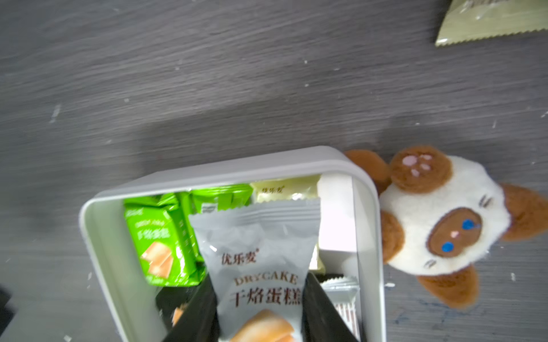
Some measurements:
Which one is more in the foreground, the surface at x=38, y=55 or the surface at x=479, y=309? The closer one is the surface at x=479, y=309.
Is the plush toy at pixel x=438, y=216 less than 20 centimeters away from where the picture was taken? Yes
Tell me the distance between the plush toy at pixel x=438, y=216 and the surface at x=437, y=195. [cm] Somewhere around 1.1 centimeters.
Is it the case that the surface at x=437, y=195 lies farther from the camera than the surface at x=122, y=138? No
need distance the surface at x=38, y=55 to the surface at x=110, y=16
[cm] Best guess: 8.9 centimeters.
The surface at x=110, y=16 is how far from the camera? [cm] Somewhere near 15.4 centimeters.
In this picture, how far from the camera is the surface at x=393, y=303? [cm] I'd estimate 16.2 centimeters.
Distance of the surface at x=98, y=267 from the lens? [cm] About 13.2 centimeters from the camera.
